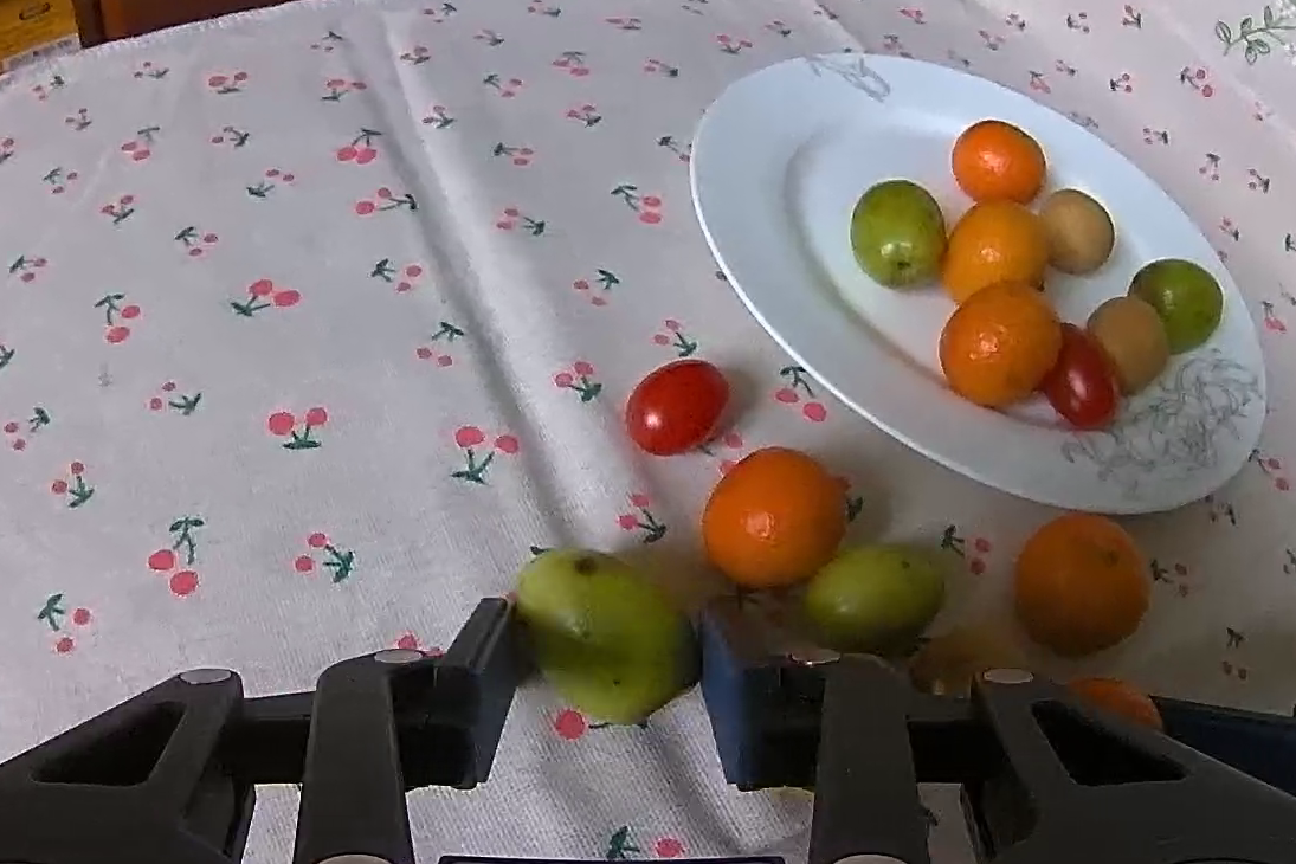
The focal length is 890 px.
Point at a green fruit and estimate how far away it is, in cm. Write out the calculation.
Position in the image: (610, 637)
Edges: (541, 555), (661, 705)
Span in the image = √((661 − 541)² + (705 − 555)²) = 192 px
Real span ≈ 3.4 cm
Distance = focal length × real span ÷ span in the image = 890 × 3.4 ÷ 192 = 15.8 cm
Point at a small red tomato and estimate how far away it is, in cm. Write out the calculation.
Position in the image: (675, 407)
Edges: (627, 432), (727, 382)
Span in the image = √((727 − 627)² + (432 − 382)²) = 112 px
Real span ≈ 2.6 cm
Distance = focal length × real span ÷ span in the image = 890 × 2.6 ÷ 112 = 20.7 cm
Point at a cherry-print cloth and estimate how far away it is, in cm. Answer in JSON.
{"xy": [221, 343], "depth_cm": 20.5}
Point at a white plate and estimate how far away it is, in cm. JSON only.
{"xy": [787, 152], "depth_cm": 27.3}
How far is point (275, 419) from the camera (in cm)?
19.4
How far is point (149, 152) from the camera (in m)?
0.247
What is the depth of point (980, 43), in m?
0.377
